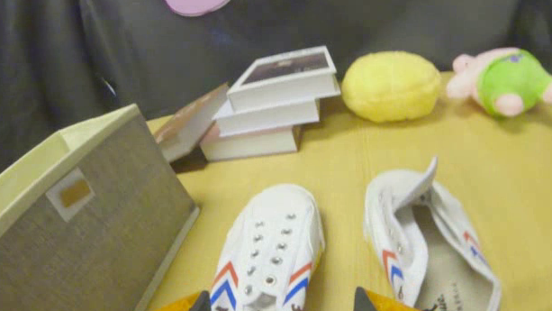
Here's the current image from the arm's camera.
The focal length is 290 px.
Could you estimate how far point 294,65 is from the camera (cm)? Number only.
54.8
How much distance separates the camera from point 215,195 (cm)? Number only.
40.6
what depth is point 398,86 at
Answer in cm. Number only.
42.3
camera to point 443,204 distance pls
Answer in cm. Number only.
22.6
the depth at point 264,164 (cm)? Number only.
45.3
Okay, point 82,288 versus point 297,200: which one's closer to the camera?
point 82,288
